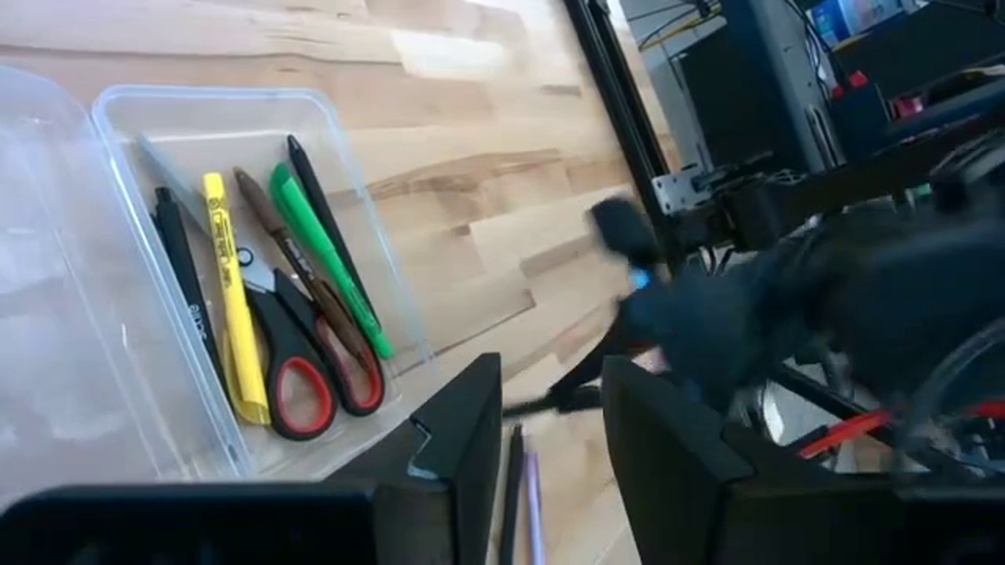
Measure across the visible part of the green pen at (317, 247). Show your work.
Real span ≈ 13.3 cm
Edge pixels: (273, 171), (381, 357)
Apparent span = sqrt((381 - 273)^2 + (357 - 171)^2) = 215 px
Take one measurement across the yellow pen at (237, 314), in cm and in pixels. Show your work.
Real span ≈ 13.8 cm
Edge pixels: (209, 173), (258, 420)
Apparent span = sqrt((258 - 209)^2 + (420 - 173)^2) = 252 px
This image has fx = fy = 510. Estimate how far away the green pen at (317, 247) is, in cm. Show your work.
Depth = focal length * real span / apparent span = 510 * 13.3 / 215 = 31.5 cm
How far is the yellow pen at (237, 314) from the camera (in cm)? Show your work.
Depth = focal length * real span / apparent span = 510 * 13.8 / 252 = 27.9 cm
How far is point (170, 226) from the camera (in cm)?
26.7
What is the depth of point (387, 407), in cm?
33.5
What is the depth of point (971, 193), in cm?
20.4
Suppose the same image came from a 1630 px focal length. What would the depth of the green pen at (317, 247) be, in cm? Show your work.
Depth = focal length * real span / apparent span = 1630 * 13.3 / 215 = 100.8 cm
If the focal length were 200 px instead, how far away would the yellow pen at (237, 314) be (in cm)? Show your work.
Depth = focal length * real span / apparent span = 200 * 13.8 / 252 = 11.0 cm
